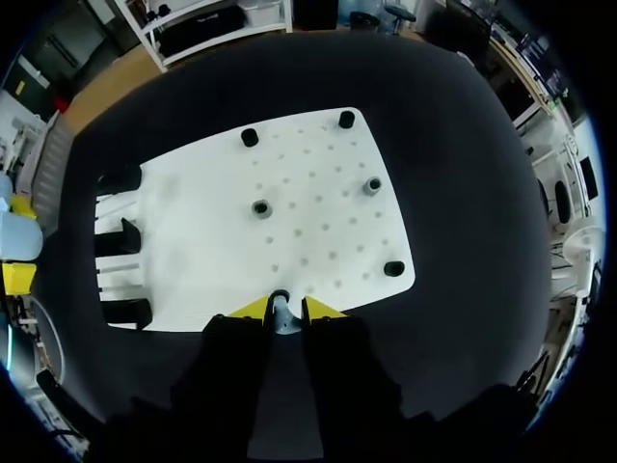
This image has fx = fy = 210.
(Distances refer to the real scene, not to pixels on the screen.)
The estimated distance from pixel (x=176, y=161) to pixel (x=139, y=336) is 0.169 m.
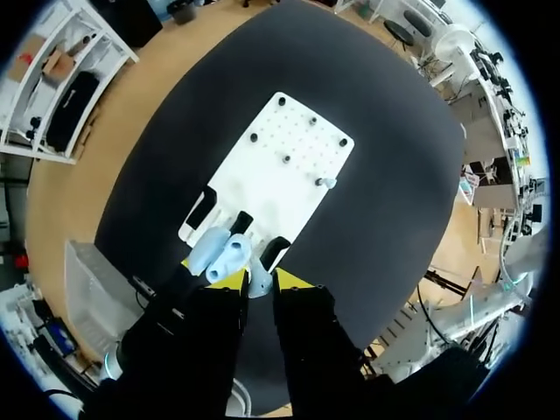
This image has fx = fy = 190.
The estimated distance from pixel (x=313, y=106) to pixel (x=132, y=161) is 0.351 m.
